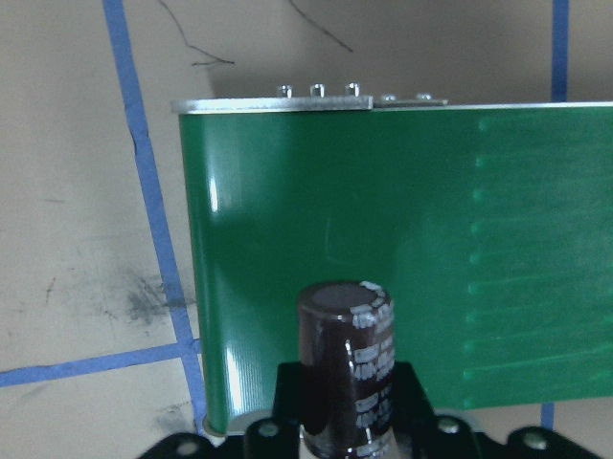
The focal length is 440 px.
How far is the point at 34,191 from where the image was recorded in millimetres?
245

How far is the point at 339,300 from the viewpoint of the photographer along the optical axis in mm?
137

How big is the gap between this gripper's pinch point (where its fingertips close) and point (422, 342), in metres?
0.07

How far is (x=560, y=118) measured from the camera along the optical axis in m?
0.20

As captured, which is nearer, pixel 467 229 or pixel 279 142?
pixel 279 142

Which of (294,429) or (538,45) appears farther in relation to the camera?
(538,45)

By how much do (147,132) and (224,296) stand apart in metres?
0.11

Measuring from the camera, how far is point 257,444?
0.11m

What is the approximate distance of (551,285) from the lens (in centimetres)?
21.6

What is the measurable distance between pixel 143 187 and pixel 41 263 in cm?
7.4

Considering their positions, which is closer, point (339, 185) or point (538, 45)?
point (339, 185)

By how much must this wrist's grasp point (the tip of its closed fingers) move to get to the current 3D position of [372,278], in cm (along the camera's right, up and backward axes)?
(1.6, 3.5, -4.4)

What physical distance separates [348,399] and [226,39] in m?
0.19

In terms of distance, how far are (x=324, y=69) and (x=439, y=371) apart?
171 mm

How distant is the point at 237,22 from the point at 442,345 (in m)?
0.20

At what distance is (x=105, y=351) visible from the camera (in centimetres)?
27.2

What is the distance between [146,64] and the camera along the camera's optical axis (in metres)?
0.23

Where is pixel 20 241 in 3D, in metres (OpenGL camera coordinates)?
(-0.165, -0.007, -0.251)

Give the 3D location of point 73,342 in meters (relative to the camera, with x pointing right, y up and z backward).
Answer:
(-0.144, -0.069, -0.269)

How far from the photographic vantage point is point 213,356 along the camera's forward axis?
0.20 m

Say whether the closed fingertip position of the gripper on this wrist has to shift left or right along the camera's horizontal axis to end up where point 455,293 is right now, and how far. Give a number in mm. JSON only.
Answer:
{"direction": "right", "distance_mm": 57}

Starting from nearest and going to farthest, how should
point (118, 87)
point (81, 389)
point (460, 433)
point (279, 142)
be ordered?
point (460, 433)
point (279, 142)
point (118, 87)
point (81, 389)

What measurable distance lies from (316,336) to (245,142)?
0.09 meters

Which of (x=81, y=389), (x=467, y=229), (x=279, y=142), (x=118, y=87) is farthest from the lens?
(x=81, y=389)

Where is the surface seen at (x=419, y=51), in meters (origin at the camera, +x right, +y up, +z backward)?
(0.061, 0.100, -0.248)

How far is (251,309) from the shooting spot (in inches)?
7.89

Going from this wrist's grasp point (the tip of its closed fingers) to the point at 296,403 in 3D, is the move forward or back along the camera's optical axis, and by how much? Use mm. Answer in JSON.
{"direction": "back", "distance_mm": 31}
